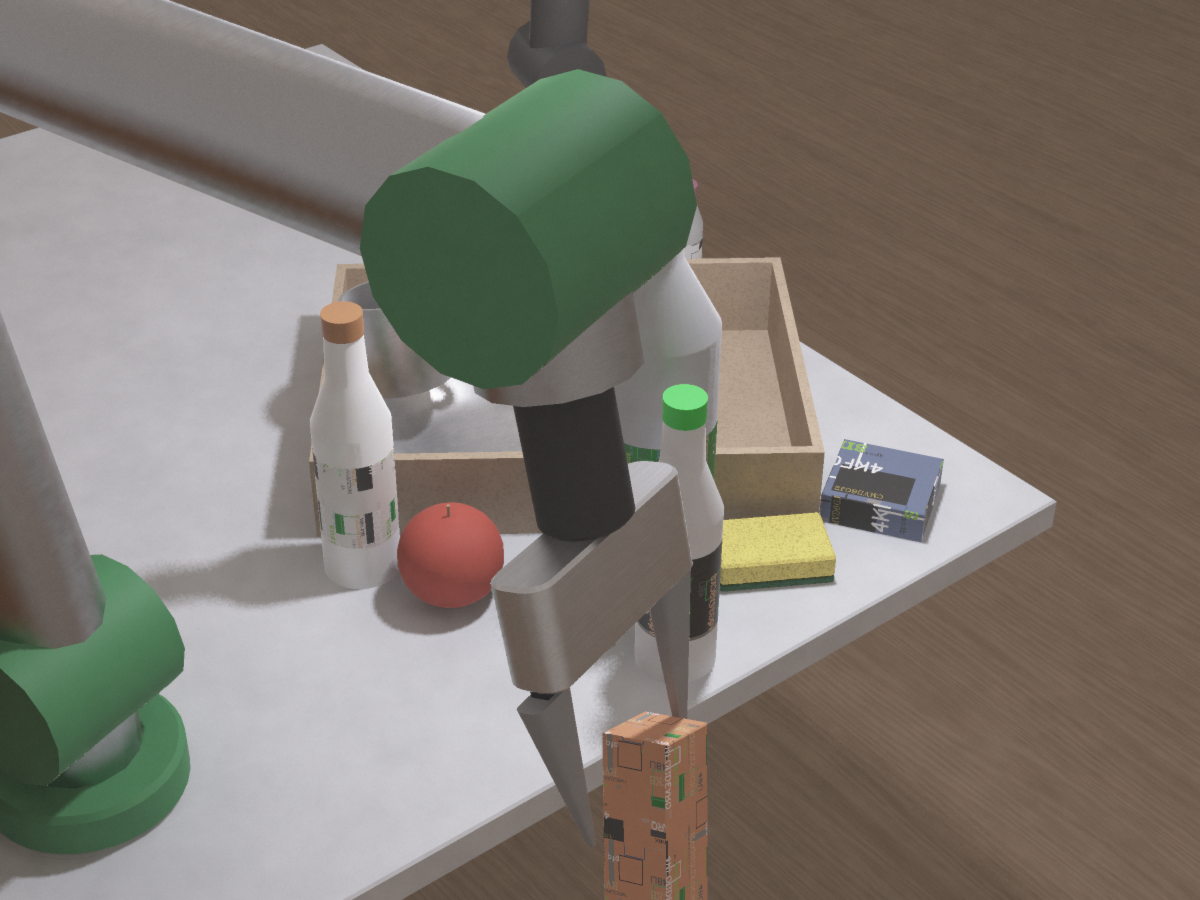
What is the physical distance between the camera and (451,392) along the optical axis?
5.434ft

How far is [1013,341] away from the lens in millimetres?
3021

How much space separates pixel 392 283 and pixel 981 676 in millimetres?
1694

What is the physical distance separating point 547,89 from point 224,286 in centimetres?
103.5

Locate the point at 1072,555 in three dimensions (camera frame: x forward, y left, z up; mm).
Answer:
(2587, -640, -143)

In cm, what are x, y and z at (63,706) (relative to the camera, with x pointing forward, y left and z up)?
(117.7, 33.1, -15.8)

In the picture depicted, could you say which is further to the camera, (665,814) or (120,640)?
(120,640)

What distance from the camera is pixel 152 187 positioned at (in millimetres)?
1988

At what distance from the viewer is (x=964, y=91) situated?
147.87 inches

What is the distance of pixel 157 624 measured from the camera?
48.62 inches

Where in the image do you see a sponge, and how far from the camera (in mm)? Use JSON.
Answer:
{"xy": [776, 552], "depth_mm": 1466}

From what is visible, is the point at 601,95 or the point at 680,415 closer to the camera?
the point at 601,95

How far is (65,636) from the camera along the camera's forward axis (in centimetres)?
118.9

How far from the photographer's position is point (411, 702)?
136.6 centimetres

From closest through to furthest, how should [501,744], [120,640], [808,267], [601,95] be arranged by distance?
[601,95], [120,640], [501,744], [808,267]

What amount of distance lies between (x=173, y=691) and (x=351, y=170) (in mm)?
642

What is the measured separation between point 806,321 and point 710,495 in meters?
1.794

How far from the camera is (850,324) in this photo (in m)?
3.058
